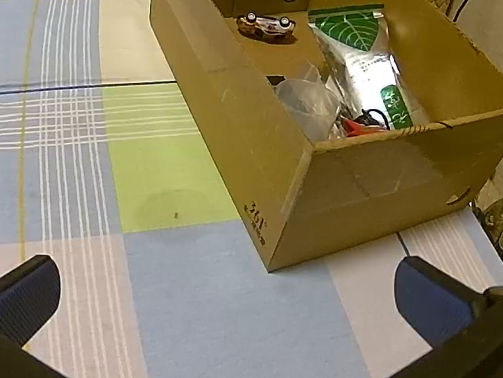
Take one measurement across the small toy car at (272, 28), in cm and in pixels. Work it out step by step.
Real size ≈ 6.4 cm
Opposite edges: (237, 24), (293, 31)
Size in pixels = √((293 − 237)² + (31 − 24)²) = 56 px
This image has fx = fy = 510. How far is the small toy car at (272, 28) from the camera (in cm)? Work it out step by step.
Distance from the camera = focal length × real size / size in pixels = 510 × 6.4 / 56 = 58.3 cm
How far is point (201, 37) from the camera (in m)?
0.41
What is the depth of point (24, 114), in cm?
44.0
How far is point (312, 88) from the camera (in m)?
0.44
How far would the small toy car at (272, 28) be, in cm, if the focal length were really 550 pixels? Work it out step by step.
Distance from the camera = focal length × real size / size in pixels = 550 × 6.4 / 56 = 62.9 cm
